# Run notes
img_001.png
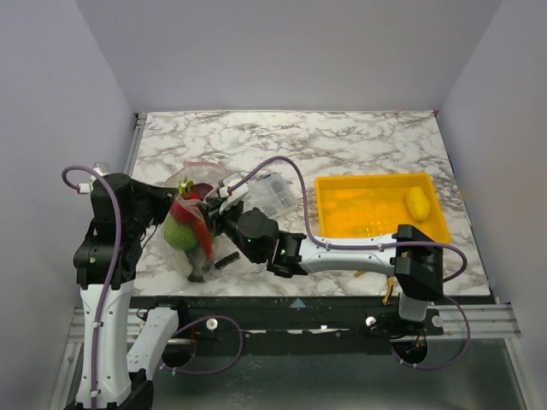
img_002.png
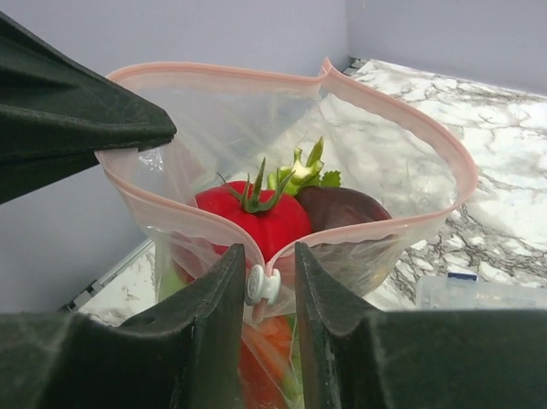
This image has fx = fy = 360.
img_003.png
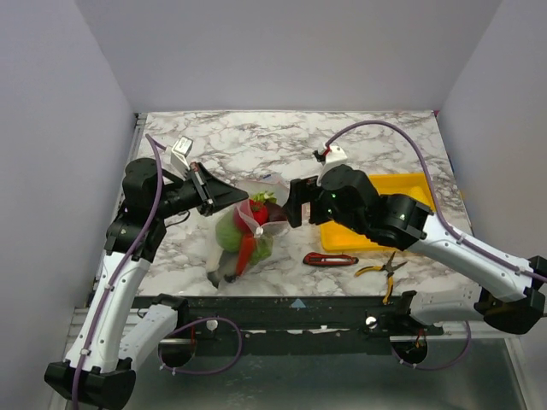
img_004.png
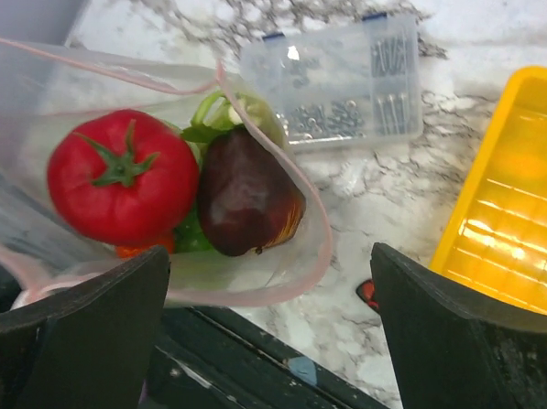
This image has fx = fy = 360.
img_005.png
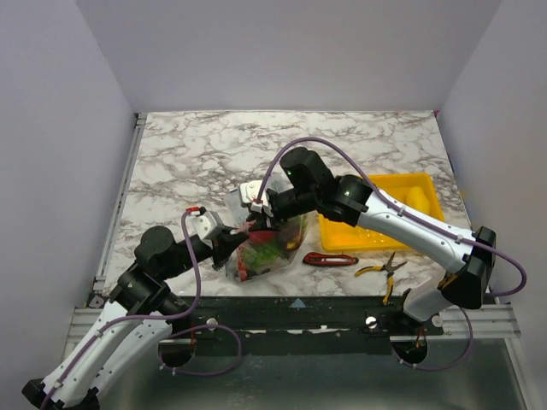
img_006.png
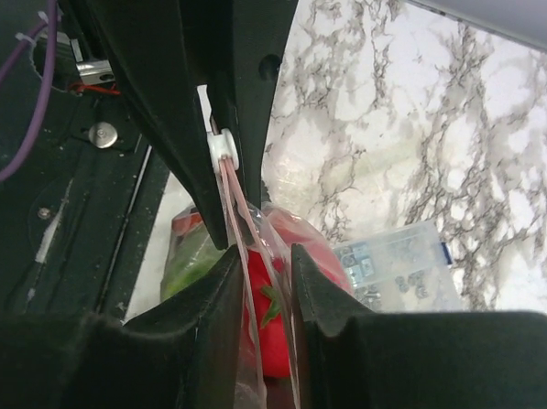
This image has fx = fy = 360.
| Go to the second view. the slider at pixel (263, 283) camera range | 14 cm |
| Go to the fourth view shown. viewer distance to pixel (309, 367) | 41 cm |
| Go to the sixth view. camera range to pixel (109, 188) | 39 cm |
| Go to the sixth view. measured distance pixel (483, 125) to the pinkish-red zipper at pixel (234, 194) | 48 cm |
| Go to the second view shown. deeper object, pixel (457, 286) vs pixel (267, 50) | pixel (267, 50) |
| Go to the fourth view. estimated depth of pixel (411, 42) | 38 cm |
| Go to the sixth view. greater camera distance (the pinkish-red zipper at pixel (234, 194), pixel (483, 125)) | pixel (483, 125) |
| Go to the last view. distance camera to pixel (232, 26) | 10 cm |
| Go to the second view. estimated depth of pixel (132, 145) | 13 cm |
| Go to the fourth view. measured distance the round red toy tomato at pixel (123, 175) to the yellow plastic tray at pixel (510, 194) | 37 cm |
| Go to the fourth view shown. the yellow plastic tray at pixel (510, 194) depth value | 36 cm |
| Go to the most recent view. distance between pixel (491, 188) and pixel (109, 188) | 48 cm |
